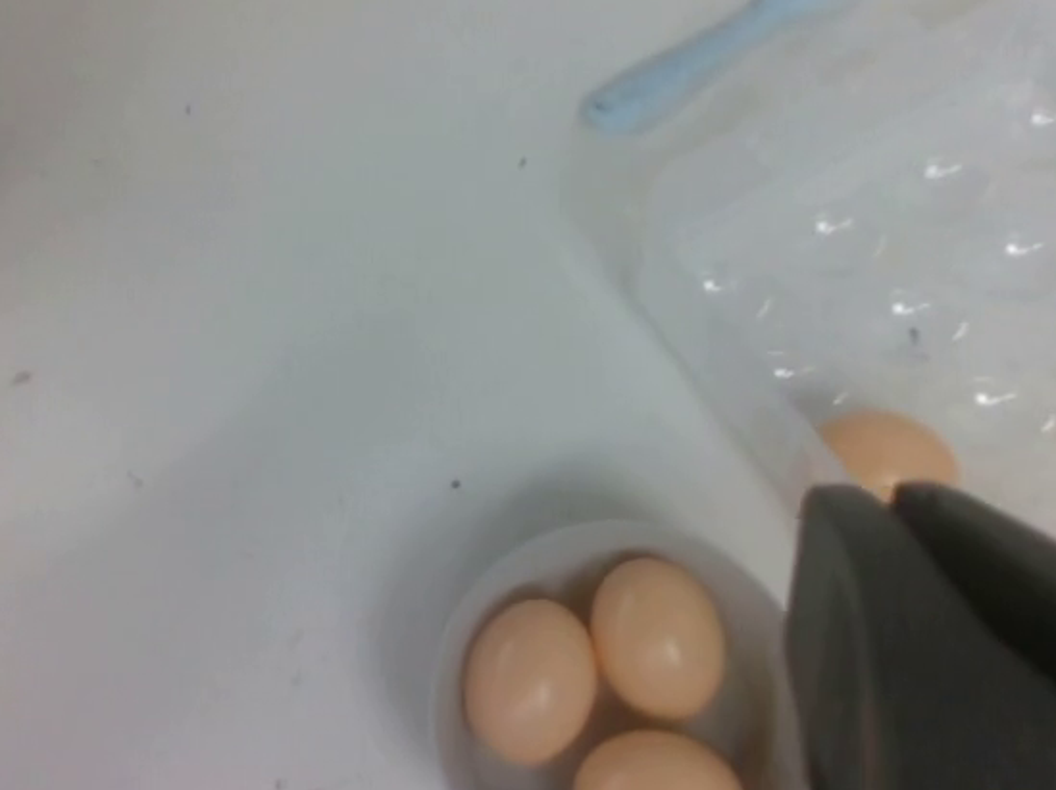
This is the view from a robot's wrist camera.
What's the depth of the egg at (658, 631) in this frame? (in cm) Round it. About 37 centimetres.
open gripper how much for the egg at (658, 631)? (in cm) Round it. About 4 centimetres.
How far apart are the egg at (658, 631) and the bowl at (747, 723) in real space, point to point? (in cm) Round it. About 5 centimetres.
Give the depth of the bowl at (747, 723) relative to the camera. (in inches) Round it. About 15 inches.
